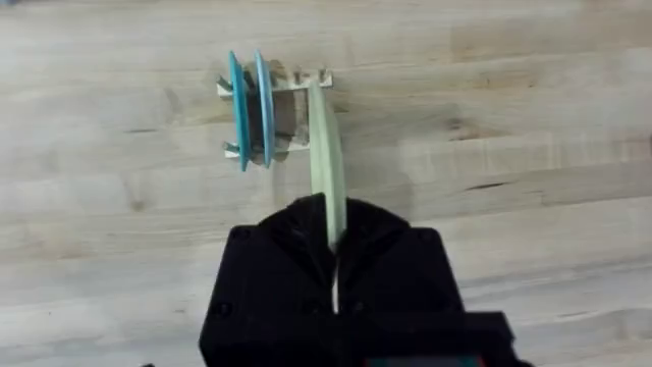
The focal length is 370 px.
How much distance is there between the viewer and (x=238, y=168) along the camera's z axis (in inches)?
16.84

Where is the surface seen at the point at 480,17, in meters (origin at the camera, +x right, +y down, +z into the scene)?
(0.177, -0.189, 0.439)

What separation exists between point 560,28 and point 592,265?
0.966 feet

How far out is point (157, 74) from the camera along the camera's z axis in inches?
16.40

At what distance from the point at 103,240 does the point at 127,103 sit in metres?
0.156

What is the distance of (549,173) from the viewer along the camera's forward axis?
0.454 metres

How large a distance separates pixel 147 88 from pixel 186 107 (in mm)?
48

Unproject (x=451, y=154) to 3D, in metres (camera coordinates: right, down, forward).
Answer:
(0.145, -0.028, 0.444)

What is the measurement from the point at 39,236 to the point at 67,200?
0.051 meters

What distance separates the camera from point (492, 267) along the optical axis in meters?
0.454

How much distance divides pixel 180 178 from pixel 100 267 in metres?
0.135

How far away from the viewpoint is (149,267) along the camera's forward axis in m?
0.425

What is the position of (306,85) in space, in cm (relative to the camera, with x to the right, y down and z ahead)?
(-2.7, -10.3, 41.3)

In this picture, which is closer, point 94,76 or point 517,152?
point 94,76

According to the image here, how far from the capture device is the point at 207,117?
1.385 feet

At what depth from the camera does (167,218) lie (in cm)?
42.4

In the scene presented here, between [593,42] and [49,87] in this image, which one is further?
[593,42]

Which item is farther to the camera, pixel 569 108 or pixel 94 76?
pixel 569 108

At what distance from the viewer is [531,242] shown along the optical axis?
45.6 cm

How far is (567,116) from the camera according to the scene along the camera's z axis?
0.452 m

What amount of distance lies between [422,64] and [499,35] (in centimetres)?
10.0
